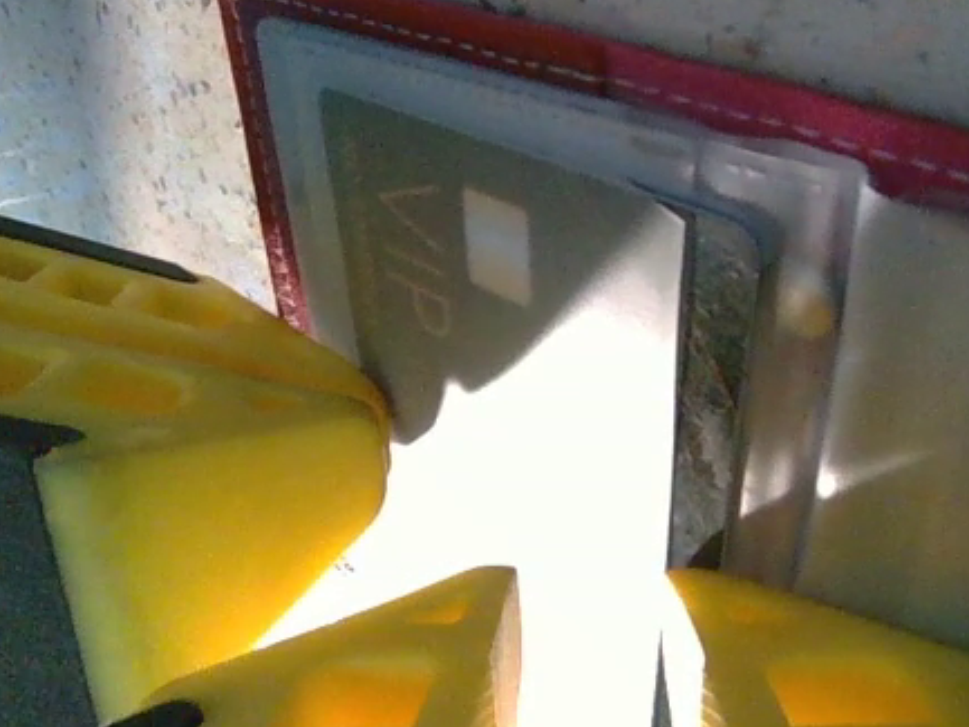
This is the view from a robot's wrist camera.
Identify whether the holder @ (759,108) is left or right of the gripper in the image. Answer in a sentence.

The lateral correction needed for the holder @ (759,108) is to the right.

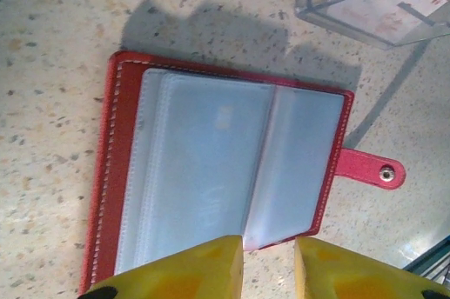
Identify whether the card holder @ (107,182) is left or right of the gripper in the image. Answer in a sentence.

The lateral correction needed for the card holder @ (107,182) is to the left.

